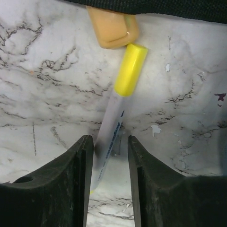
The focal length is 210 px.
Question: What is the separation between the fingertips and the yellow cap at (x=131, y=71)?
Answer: 55 mm.

